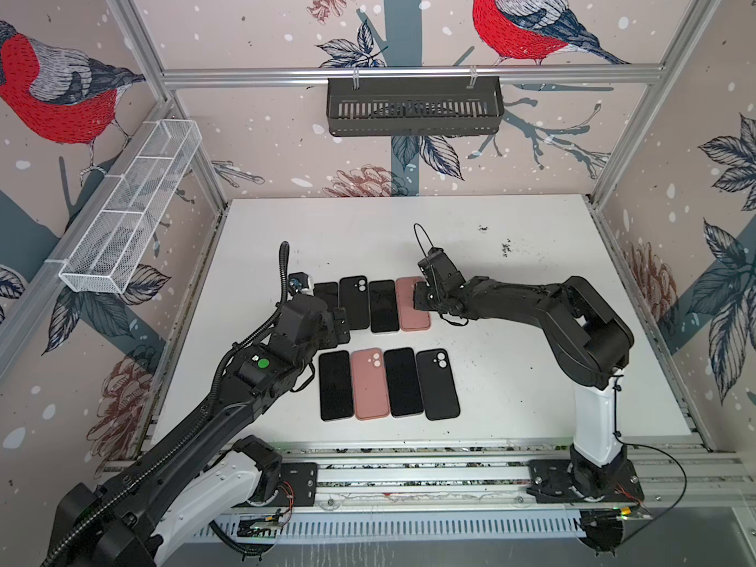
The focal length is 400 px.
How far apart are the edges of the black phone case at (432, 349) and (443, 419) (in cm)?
14.9
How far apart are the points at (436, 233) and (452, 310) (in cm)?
44.6
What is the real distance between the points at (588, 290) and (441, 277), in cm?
29.2
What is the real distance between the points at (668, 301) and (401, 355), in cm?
66.6
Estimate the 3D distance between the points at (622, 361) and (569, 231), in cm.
68.5
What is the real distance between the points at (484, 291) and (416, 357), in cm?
29.4
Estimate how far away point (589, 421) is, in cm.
60.4
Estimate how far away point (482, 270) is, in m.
1.080
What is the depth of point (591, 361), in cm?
51.7
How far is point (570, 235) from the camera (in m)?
1.163
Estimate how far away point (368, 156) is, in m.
1.183
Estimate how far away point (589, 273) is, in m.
1.073
